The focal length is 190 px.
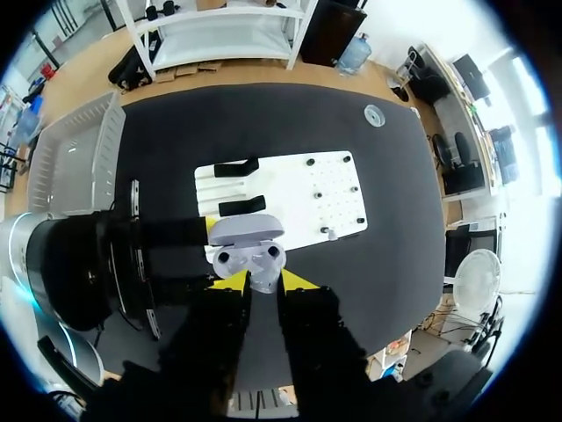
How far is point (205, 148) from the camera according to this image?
11.91 inches

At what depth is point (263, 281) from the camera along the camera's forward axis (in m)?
0.117

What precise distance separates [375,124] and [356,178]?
17.6cm

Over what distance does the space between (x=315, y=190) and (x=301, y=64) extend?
5.025ft

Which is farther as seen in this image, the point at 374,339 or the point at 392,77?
the point at 392,77

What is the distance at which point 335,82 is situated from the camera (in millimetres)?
1281

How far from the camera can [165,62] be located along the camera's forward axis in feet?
3.051

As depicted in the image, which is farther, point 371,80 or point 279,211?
point 371,80

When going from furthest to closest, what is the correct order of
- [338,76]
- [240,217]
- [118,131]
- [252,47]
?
[338,76] → [252,47] → [118,131] → [240,217]

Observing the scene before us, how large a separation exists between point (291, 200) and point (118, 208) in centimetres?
32.1

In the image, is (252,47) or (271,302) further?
(252,47)

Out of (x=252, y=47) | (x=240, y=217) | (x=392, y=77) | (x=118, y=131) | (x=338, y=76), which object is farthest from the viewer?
(x=392, y=77)

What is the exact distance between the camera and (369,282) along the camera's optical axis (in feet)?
1.049

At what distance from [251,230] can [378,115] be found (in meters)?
0.468

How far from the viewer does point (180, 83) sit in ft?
3.500

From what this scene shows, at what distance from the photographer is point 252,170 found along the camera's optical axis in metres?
0.278

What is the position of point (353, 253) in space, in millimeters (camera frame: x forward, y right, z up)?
(321, 158, -93)

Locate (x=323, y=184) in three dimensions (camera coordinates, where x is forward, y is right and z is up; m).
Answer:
(0.322, 0.095, 0.037)

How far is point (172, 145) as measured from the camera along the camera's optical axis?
0.293 metres

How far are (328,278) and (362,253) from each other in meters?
0.085

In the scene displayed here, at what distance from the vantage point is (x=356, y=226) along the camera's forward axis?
32.3cm

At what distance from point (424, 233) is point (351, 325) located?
1.003ft

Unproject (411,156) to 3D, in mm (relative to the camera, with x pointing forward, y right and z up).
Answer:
(388, 386, 132)
